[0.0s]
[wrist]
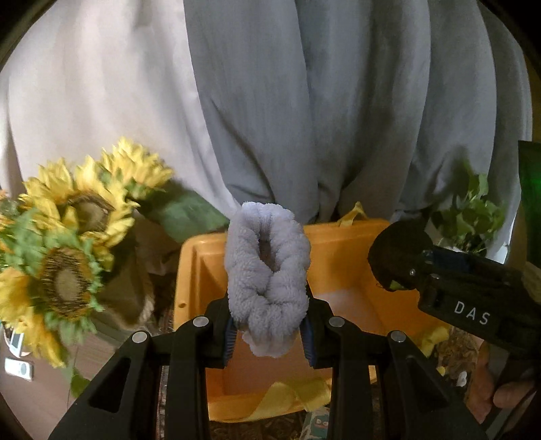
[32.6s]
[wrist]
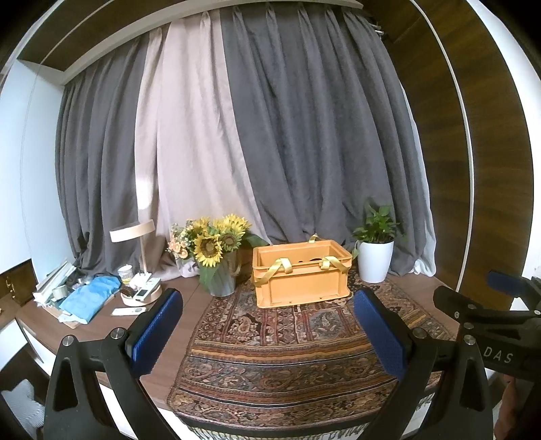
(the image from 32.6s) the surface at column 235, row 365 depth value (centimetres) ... 38.1
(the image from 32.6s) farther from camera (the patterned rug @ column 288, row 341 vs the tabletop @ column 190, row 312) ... tabletop
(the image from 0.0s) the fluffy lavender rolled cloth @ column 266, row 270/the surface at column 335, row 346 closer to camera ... surface at column 335, row 346
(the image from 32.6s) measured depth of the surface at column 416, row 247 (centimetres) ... 64.1
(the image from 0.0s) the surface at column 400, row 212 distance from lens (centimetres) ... 42.5
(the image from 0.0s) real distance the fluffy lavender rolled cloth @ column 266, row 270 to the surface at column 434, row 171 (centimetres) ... 40.6
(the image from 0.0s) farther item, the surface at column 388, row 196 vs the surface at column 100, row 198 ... surface at column 388, row 196
